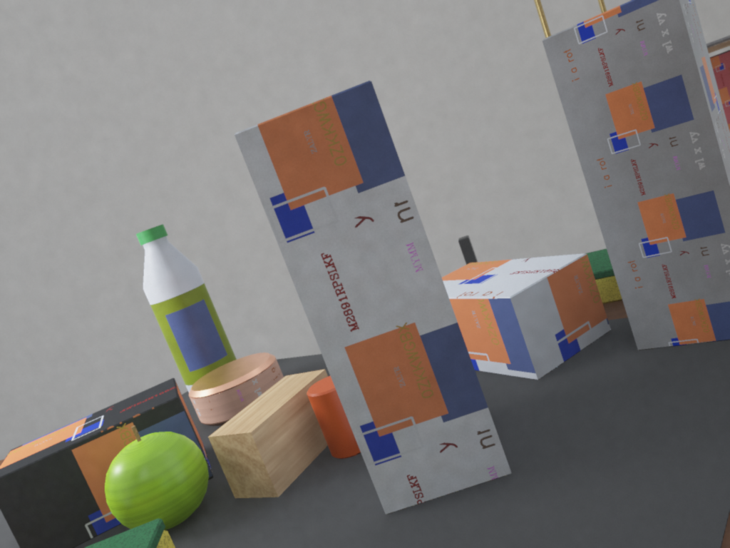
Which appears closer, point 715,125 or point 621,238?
point 715,125

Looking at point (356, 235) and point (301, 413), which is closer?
point (356, 235)

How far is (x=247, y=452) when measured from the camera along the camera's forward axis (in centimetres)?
37.8

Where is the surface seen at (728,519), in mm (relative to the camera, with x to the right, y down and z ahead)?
(134, 90, 229)

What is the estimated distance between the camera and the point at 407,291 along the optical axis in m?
0.294

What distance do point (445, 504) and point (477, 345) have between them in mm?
156

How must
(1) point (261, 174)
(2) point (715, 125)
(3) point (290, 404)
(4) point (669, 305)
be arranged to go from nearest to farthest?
1. (1) point (261, 174)
2. (2) point (715, 125)
3. (4) point (669, 305)
4. (3) point (290, 404)

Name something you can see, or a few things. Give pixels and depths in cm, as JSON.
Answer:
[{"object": "can", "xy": [233, 387], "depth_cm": 53.9}]

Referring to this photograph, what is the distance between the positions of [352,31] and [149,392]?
318.2cm

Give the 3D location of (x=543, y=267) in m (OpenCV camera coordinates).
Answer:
(0.124, -0.005, 0.433)

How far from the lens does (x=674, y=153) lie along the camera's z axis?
34.3 cm

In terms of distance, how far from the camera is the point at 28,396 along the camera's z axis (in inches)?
149.33

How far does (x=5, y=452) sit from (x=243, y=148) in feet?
14.267

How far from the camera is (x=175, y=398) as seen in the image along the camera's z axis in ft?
1.418

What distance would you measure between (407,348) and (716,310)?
7.56 inches

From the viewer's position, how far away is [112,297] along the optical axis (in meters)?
3.660

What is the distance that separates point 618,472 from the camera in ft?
0.918

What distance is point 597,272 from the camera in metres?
0.489
